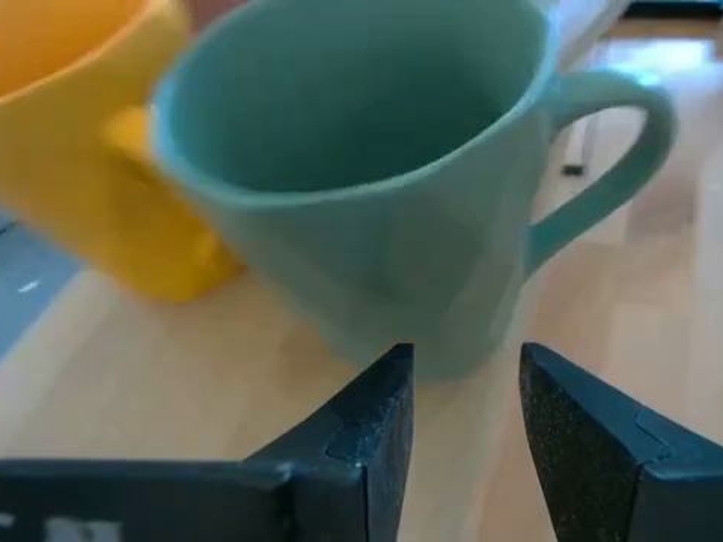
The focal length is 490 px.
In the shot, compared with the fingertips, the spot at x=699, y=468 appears lower.
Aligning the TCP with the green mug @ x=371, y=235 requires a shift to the left.
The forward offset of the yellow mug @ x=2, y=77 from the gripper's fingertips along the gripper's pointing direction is 77 millimeters.
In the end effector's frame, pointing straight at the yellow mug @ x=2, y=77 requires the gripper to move up.
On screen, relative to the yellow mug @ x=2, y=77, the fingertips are lower.
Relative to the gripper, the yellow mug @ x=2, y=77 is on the left.
